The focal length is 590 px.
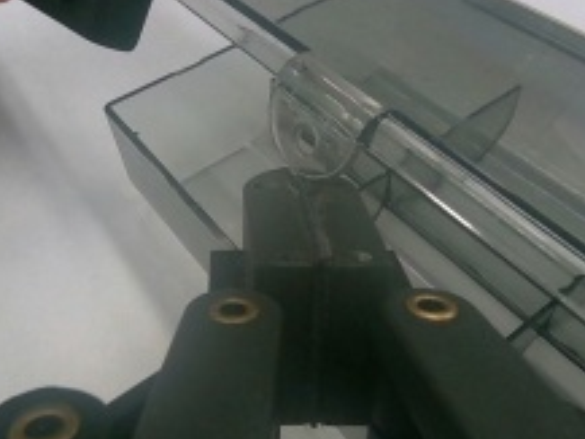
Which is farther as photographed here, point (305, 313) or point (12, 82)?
point (12, 82)

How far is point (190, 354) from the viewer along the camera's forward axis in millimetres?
64

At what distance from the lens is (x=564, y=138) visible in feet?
0.63

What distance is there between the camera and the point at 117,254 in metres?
0.19

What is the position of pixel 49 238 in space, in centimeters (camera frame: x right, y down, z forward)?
(-8.4, 0.7, 19.8)

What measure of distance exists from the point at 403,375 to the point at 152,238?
0.14m

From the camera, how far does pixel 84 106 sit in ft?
0.80

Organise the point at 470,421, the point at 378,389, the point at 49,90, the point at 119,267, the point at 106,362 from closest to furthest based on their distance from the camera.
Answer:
the point at 470,421
the point at 378,389
the point at 106,362
the point at 119,267
the point at 49,90

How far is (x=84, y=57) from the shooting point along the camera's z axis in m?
0.27

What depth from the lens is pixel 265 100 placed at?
210 mm

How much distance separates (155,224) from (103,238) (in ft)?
0.06

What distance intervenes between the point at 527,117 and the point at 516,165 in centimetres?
1.7

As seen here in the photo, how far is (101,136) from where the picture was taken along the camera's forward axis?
0.756 feet

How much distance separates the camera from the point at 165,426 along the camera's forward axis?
5.4 cm

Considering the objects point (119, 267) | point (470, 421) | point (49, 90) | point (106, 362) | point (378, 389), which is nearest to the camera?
point (470, 421)

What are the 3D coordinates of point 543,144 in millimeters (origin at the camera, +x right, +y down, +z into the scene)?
(83, -25, 201)

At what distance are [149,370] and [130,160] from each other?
0.208 ft

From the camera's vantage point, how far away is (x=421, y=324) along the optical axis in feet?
0.22

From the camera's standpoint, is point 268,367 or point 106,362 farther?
point 106,362

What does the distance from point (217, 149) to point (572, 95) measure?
117 millimetres

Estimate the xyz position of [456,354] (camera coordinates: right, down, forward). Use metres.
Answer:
(0.017, 0.014, 0.063)

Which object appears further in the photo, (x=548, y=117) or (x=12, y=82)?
(x=12, y=82)

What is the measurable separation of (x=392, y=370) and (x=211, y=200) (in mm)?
144
